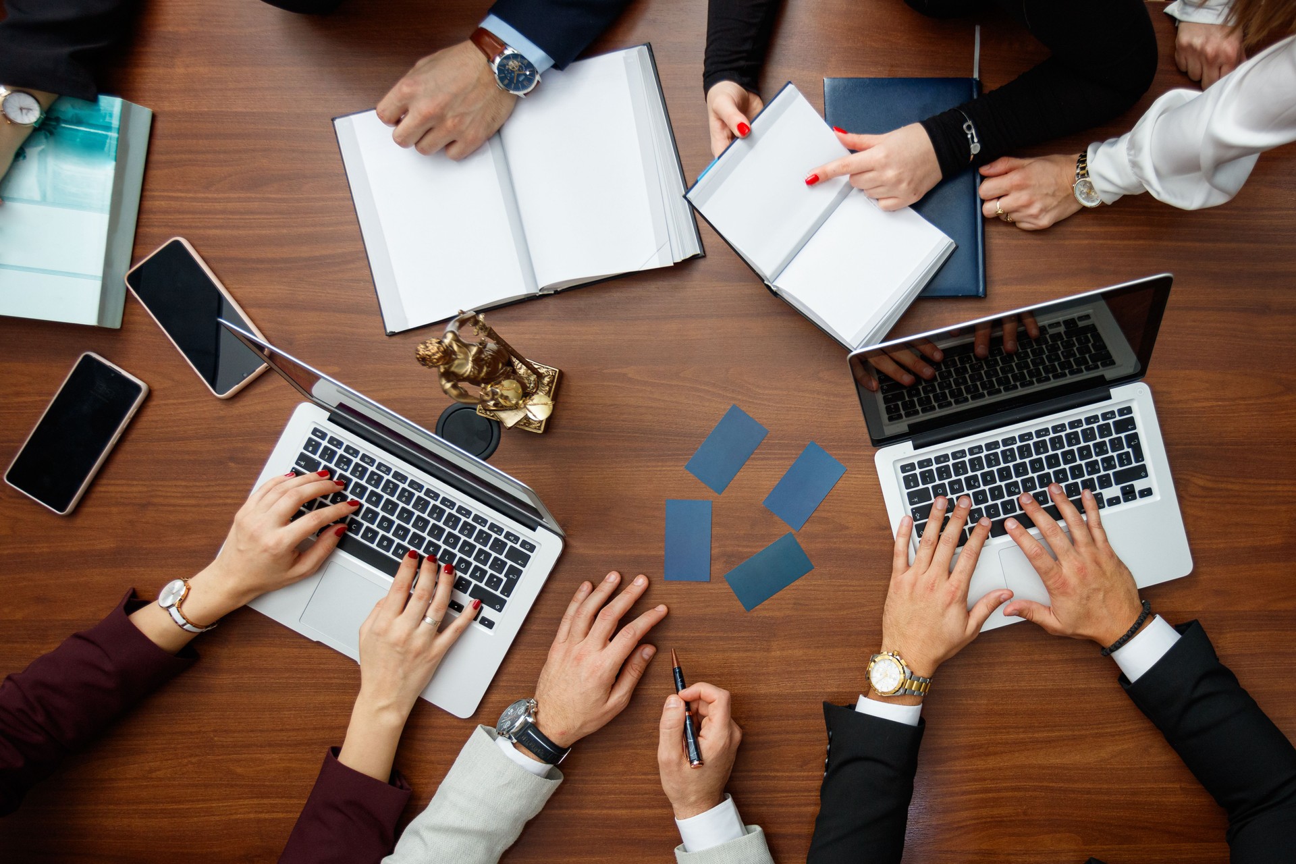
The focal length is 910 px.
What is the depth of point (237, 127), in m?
1.013
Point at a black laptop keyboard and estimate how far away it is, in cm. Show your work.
Position in the image: (1032, 470)
Opposite edges: (905, 494), (1141, 449)
Span in pixels = sqrt((1141 - 905)^2 + (494 - 449)^2) = 240 px
True span ≈ 24.6 cm
Distance = focal length * true span / span in pixels = 910 * 24.6 / 240 = 93.3 cm
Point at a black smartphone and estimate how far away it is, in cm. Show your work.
Position in the image: (196, 316)
Opposite edges: (153, 253), (245, 386)
Span in pixels = sqrt((245 - 153)^2 + (386 - 253)^2) = 162 px
True span ≈ 17.8 cm
Distance = focal length * true span / span in pixels = 910 * 17.8 / 162 = 100.0 cm
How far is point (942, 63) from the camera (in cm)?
97.2
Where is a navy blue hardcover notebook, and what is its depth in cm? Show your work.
Position in the image: (950, 192)
Opposite edges: (877, 78), (984, 295)
Span in pixels = sqrt((984 - 877)^2 + (295 - 78)^2) = 242 px
True span ≈ 25.6 cm
Distance = focal length * true span / span in pixels = 910 * 25.6 / 242 = 96.3 cm
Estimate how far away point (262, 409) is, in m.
0.999
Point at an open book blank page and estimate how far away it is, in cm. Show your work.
Position in the image: (583, 175)
Opposite edges: (573, 63), (594, 276)
Span in pixels = sqrt((594 - 573)^2 + (276 - 63)^2) = 214 px
True span ≈ 22.7 cm
Distance = focal length * true span / span in pixels = 910 * 22.7 / 214 = 96.5 cm
